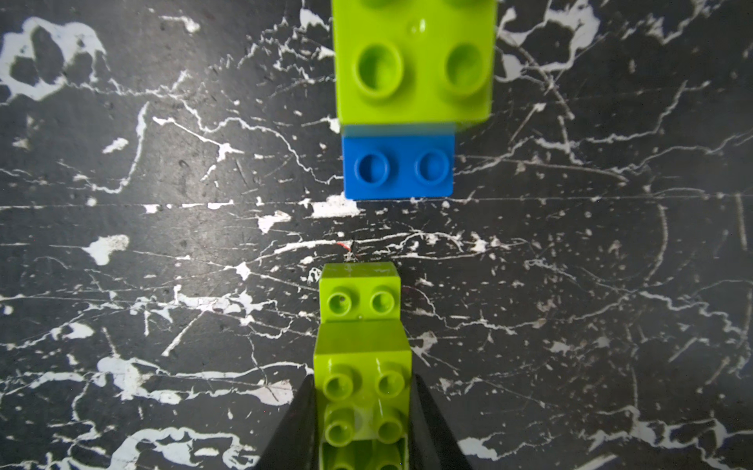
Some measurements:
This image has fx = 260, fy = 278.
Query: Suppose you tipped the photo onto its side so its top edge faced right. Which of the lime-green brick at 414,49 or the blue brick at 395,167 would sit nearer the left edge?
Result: the blue brick
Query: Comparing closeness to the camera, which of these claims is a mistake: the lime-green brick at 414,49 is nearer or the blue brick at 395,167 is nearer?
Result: the blue brick is nearer
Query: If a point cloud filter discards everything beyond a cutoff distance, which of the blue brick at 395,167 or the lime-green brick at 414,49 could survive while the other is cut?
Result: the lime-green brick
